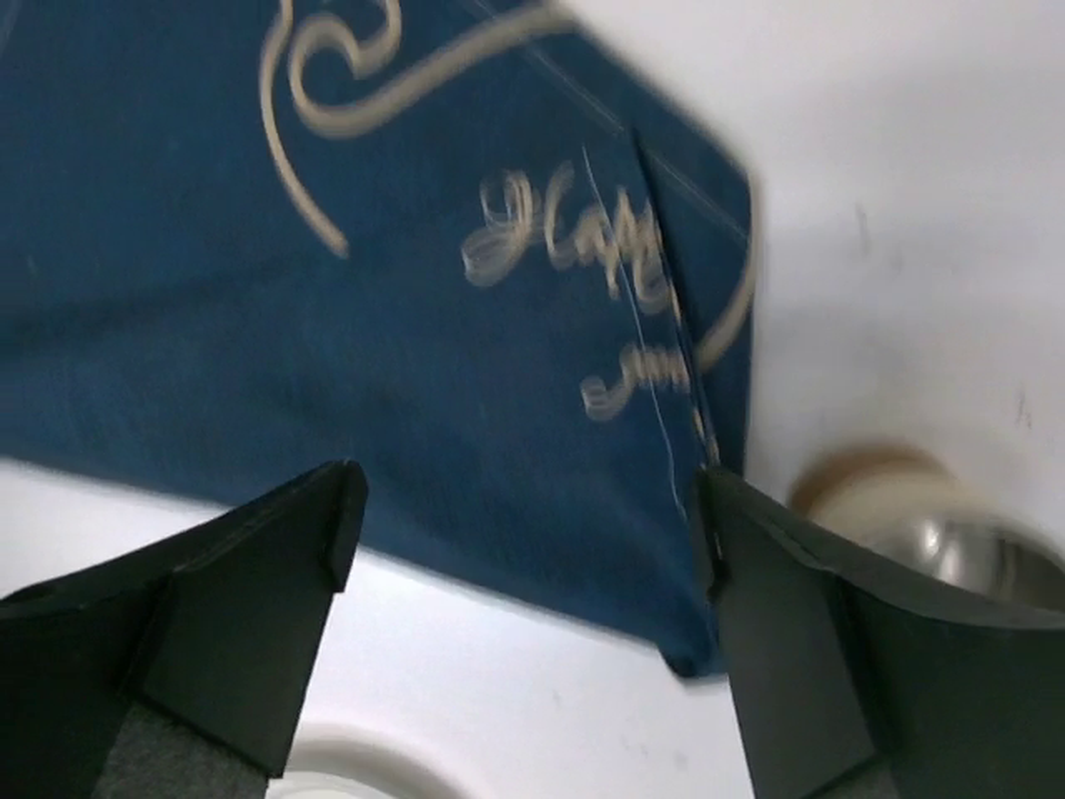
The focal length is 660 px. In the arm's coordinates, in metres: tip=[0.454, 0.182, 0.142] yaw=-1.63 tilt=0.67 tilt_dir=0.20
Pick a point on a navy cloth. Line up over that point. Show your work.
Navy cloth: pixel (438, 253)
Spot straight below the gripper: (595, 375)
Offset right in the image ≈ -0.064 m
Offset up in the image ≈ 0.048 m
Image right, in the arm's axes = (cos(yaw), sin(yaw)) = (cos(-1.63), sin(-1.63)) = (-0.059, -0.998)
Image up, in the arm's axes = (-sin(yaw), cos(yaw)) = (0.998, -0.059)
Move = offset right × image right + offset up × image up = -0.064 × (-0.059, -0.998) + 0.048 × (0.998, -0.059) = (0.052, 0.061) m
Target = tip + move = (0.454, 0.182) + (0.052, 0.061) = (0.506, 0.243) m
Distance to move = √(0.052² + 0.061²) = 0.080 m
Lined up already (within 0.02 m)? 0.080 ≥ 0.02, so no
